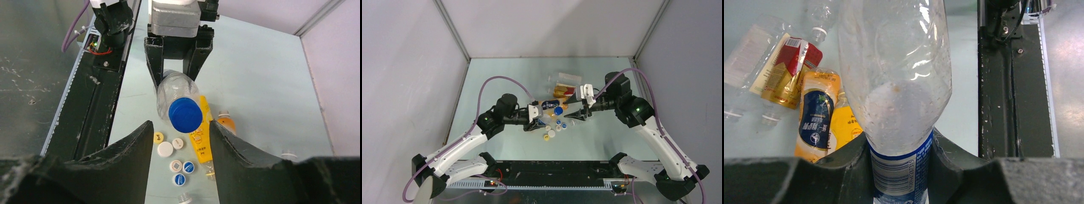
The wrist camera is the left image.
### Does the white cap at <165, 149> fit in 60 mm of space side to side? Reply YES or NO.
YES

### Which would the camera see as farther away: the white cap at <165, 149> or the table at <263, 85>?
table

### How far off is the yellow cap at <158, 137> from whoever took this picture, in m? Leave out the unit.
0.472

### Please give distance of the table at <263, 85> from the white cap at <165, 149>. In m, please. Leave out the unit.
0.420

